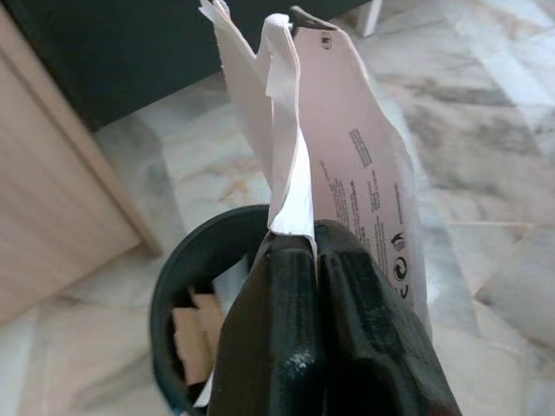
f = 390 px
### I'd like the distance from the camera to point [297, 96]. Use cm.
About 9.2 cm from the camera.

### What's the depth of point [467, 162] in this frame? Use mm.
Roughly 838 mm.

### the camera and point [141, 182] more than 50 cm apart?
Yes.

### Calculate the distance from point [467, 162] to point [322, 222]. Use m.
0.858 m

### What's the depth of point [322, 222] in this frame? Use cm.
Approximately 8.7 cm.

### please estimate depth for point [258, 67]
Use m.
That's 0.106 m.

